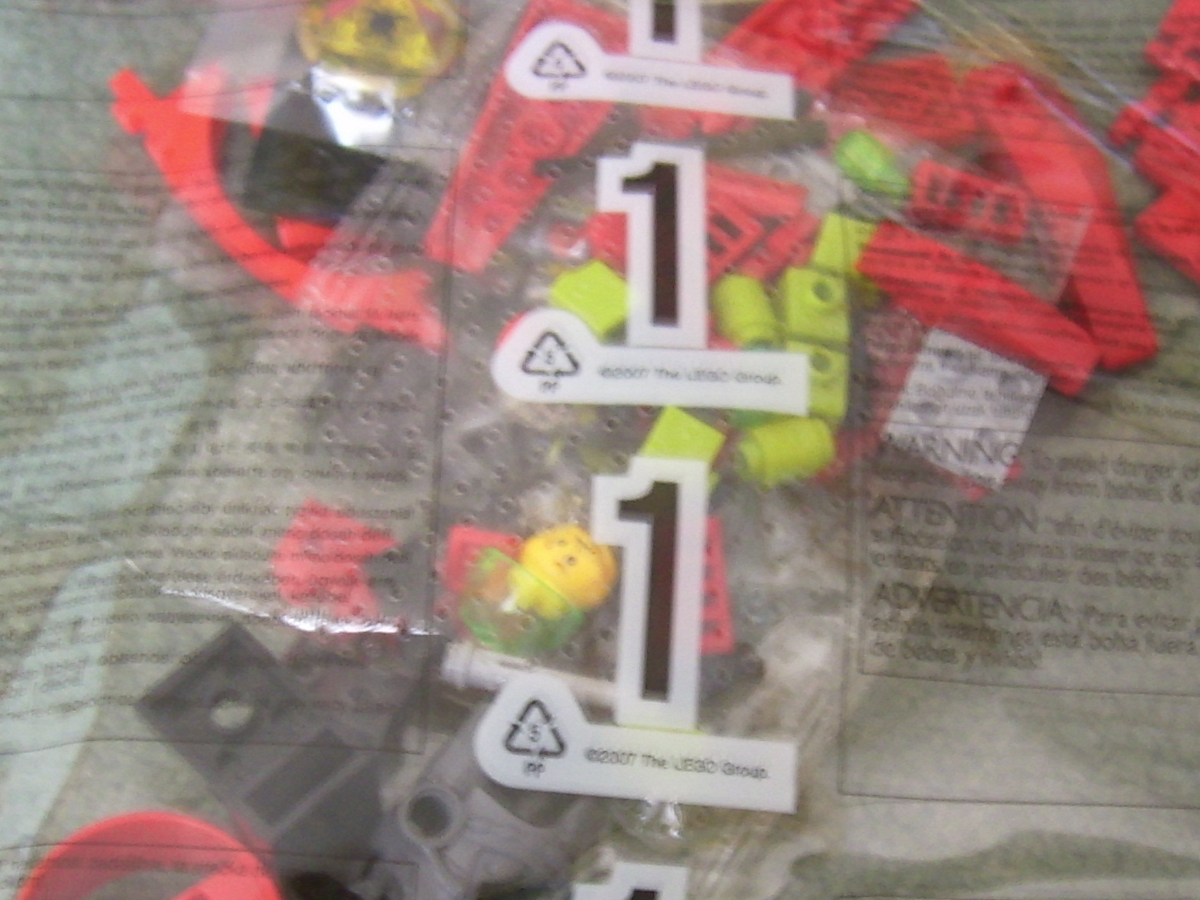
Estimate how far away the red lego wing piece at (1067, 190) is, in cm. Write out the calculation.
Endpoints: (1003, 63), (1144, 361)
True size: about 4.6 cm
Size in the image = sqrt((1144 - 1003)^2 + (361 - 63)^2) = 330 px
Focal length: about 2190 px
Depth = focal length * true size / size in the image = 2190 * 4.6 / 330 = 30.5 cm
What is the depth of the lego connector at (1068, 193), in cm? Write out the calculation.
Endpoints: (1001, 64), (1144, 361)
True size: about 4.6 cm
Size in the image = sqrt((1144 - 1001)^2 + (361 - 64)^2) = 330 px
Depth = focal length * true size / size in the image = 2190 * 4.6 / 330 = 30.5 cm
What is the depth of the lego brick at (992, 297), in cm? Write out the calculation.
Endpoints: (864, 248), (1096, 364)
True size: about 3.5 cm
Size in the image = sqrt((1096 - 864)^2 + (364 - 248)^2) = 259 px
Depth = focal length * true size / size in the image = 2190 * 3.5 / 259 = 29.6 cm
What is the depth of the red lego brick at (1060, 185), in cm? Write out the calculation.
Endpoints: (1004, 63), (1145, 360)
True size: about 4.6 cm
Size in the image = sqrt((1145 - 1004)^2 + (360 - 63)^2) = 329 px
Depth = focal length * true size / size in the image = 2190 * 4.6 / 329 = 30.6 cm
